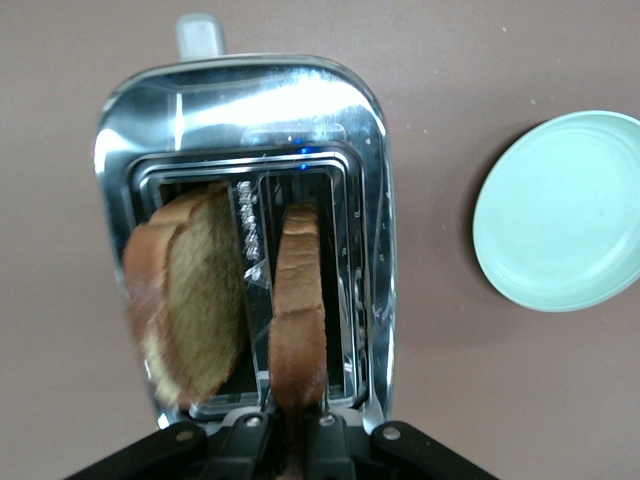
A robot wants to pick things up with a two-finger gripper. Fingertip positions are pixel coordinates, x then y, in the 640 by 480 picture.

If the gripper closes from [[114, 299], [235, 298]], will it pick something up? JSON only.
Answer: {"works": true}

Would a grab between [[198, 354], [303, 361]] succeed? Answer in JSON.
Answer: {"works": false, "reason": "finger_hits_object"}

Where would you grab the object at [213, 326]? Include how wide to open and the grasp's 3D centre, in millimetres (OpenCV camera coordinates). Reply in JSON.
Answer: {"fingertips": [[118, 297], [231, 304]], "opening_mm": 56, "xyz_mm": [-74, 28, 193]}

